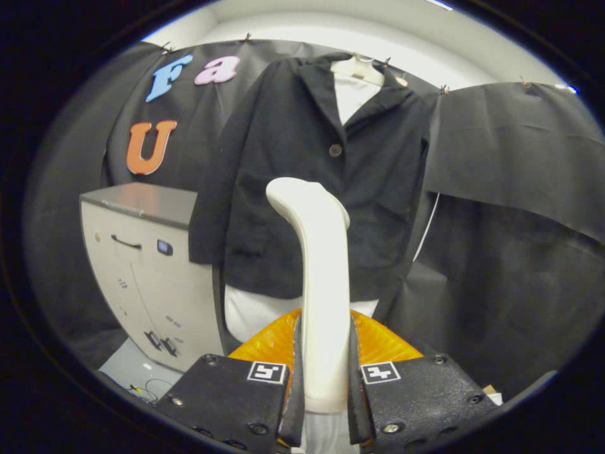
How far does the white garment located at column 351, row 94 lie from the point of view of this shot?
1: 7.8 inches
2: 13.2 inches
2: 13.2 inches

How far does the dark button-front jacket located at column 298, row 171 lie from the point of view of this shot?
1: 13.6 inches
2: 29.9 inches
1: 13.6 inches

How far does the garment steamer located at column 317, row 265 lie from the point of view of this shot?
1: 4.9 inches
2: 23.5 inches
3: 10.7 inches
1: 4.9 inches

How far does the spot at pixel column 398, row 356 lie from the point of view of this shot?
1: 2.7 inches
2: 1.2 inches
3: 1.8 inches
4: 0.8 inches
1: 2.7 inches

